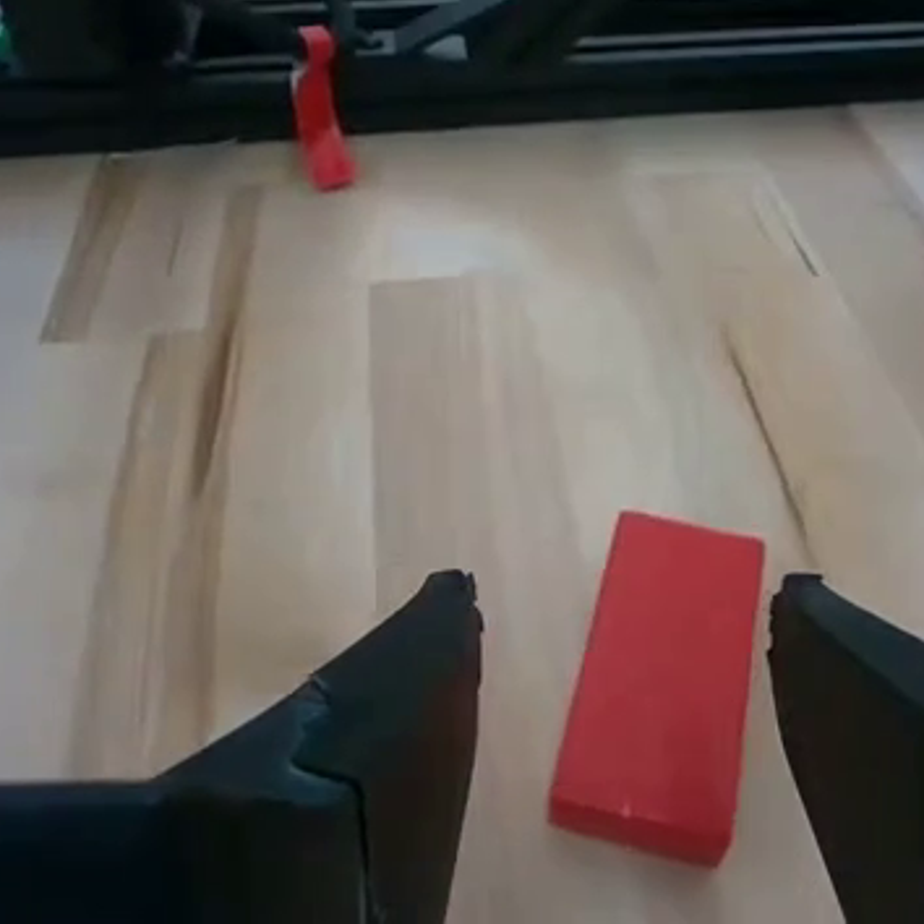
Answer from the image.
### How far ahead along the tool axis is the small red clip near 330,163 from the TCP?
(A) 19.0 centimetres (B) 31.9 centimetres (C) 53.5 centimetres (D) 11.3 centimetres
A

